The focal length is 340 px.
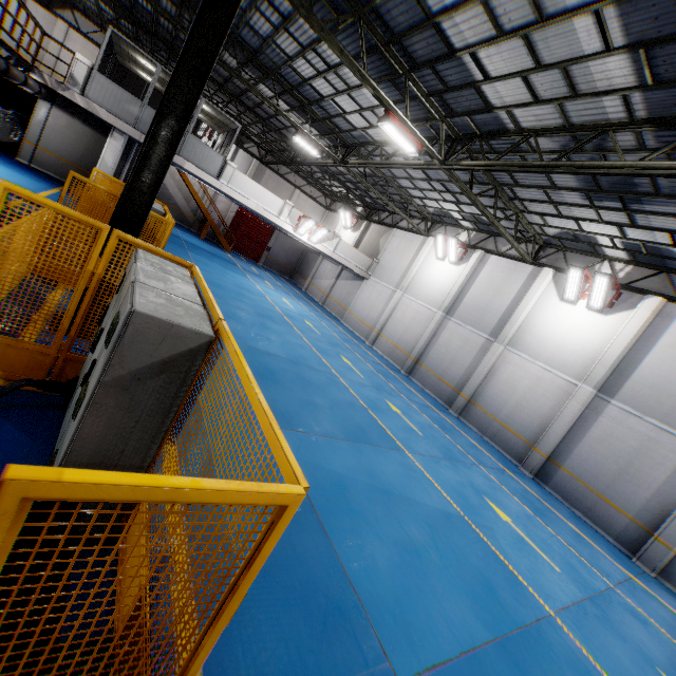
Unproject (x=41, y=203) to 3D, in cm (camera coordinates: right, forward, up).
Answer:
(-320, 366, 146)

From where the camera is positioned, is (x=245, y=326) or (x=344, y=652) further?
(x=245, y=326)

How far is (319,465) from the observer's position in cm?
609

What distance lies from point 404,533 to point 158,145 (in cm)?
735

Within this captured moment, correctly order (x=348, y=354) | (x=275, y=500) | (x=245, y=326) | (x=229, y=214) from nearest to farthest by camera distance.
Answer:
(x=275, y=500)
(x=245, y=326)
(x=348, y=354)
(x=229, y=214)

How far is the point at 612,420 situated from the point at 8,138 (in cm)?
3067

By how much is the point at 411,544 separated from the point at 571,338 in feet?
40.5

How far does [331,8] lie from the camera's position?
9164mm

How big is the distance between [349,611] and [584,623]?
203 inches

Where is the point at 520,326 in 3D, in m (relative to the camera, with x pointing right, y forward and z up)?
(8.40, 15.58, 0.51)

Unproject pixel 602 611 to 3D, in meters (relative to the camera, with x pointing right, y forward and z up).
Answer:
(5.23, 6.68, -5.40)

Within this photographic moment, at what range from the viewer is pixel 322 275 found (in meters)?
31.0

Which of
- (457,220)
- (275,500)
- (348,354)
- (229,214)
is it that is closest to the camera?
(275,500)

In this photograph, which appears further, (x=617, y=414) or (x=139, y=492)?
(x=617, y=414)

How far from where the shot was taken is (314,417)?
780 centimetres

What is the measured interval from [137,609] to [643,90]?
10.8m

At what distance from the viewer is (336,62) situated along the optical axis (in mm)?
11469

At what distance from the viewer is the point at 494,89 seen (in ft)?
28.7

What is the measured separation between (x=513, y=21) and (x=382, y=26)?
11.7 ft

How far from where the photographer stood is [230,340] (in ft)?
8.70

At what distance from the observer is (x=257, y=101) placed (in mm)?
19312

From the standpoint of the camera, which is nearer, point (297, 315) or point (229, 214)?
point (297, 315)

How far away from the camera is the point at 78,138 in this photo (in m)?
17.9
